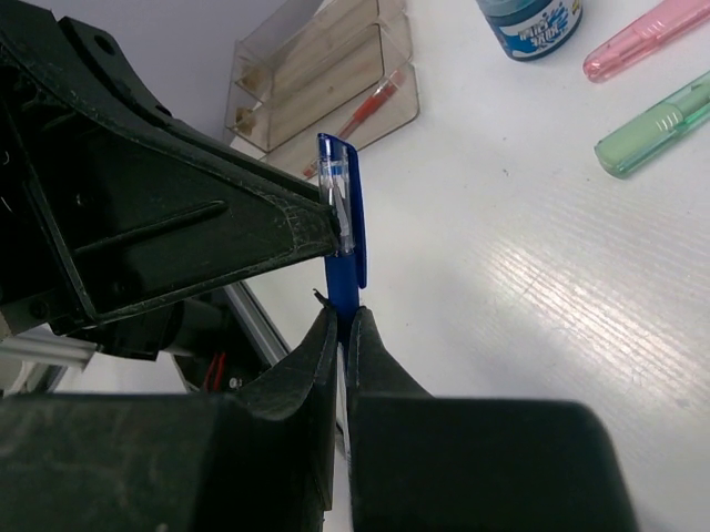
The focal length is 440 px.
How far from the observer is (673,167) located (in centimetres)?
26.0

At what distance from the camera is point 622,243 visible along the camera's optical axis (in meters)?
0.265

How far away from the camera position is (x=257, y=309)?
477 mm

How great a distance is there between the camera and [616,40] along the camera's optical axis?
0.300m

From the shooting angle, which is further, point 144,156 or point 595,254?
point 595,254

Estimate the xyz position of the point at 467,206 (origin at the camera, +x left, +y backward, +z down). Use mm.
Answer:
(-82, -345, -44)

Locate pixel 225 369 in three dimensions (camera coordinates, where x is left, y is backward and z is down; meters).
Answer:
(0.146, -0.458, 0.113)

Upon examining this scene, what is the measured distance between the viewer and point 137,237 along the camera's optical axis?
135 millimetres

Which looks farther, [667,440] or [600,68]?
[600,68]

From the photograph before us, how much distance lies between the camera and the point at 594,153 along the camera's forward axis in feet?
0.967

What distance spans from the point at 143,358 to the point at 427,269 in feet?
0.885

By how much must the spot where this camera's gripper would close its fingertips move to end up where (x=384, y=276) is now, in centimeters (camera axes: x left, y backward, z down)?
(-2.3, -22.7, -0.7)

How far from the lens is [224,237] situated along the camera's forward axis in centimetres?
13.4

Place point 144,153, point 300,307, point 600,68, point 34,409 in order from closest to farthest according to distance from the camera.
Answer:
1. point 34,409
2. point 144,153
3. point 600,68
4. point 300,307

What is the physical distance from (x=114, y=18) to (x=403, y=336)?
0.525m

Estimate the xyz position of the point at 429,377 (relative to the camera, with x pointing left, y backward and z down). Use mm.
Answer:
(-48, -317, 84)

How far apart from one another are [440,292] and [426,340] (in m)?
0.039

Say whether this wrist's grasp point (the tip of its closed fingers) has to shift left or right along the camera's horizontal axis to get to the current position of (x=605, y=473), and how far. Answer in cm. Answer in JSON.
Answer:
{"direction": "right", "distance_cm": 2.3}

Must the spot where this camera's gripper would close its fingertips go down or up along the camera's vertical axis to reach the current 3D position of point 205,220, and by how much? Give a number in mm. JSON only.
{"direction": "up", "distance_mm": 32}

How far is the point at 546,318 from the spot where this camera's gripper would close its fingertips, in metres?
0.179

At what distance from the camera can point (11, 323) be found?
0.121 m

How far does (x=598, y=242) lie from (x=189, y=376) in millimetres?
442

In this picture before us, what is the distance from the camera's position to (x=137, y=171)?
13.3 centimetres

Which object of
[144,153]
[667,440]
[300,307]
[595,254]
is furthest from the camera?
[300,307]

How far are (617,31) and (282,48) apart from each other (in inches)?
17.67

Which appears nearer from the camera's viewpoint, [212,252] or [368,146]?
[212,252]

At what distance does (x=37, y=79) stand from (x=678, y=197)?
1.007ft
